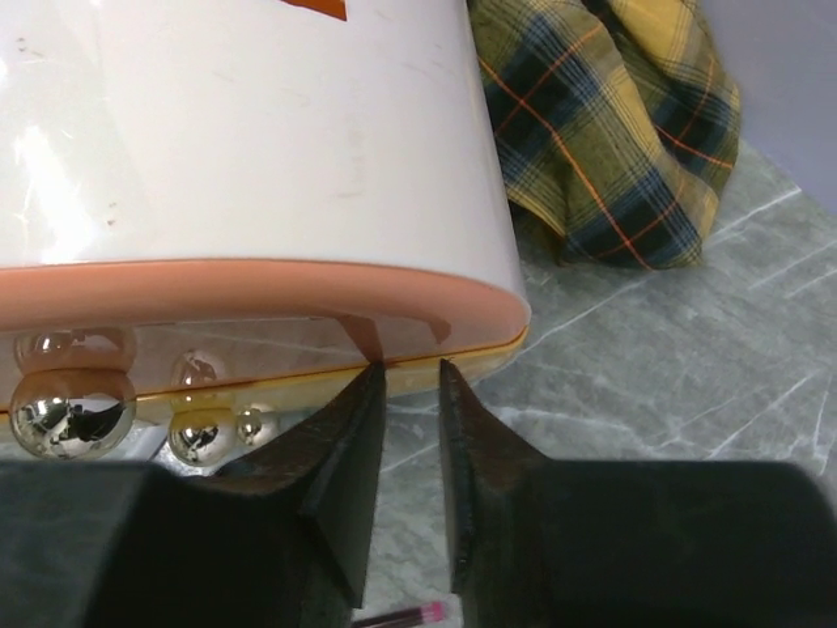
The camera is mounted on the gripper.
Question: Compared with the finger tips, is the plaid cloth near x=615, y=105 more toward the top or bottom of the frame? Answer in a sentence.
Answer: The plaid cloth near x=615, y=105 is nearer the top of the frame than the finger tips.

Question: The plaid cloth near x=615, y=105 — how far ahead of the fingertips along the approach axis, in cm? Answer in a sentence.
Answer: The approach depth from the fingertips to the plaid cloth near x=615, y=105 is about 17.8 centimeters.

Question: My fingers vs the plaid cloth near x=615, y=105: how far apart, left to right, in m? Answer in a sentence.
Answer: The side offset from the fingertips to the plaid cloth near x=615, y=105 works out to 0.103 meters to the right.

